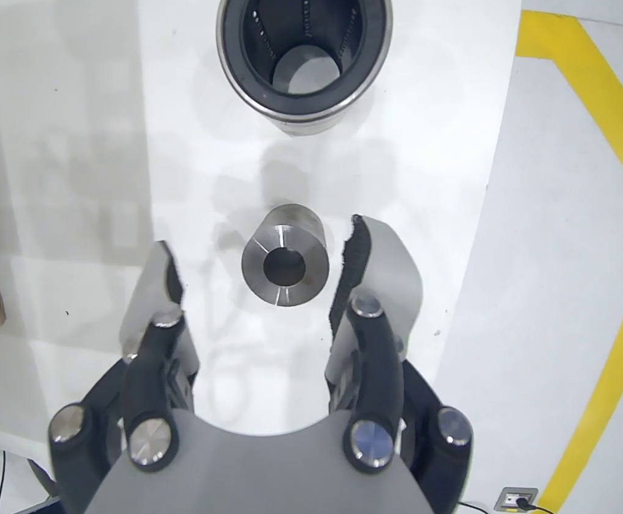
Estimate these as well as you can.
Q1. Is the camera more than 76 mm away from point [203, 79]? Write 1 for yes and 0 for no.
A1. 1

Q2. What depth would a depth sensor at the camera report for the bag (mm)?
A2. Not in the image

Q3. Does point [515, 377] lie farther from the camera than the small steel sleeve? Write 1 for yes and 0 for no.
A3. 1

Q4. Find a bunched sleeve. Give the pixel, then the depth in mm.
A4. Bunched sleeve not visible

Q5. Report the point-to-point distance between point [16, 174] and point [176, 204]. Use mm.
A5. 115

Q6. Can you tell how far the large black-lined bearing cylinder is from the camera (mm)?
A6. 136

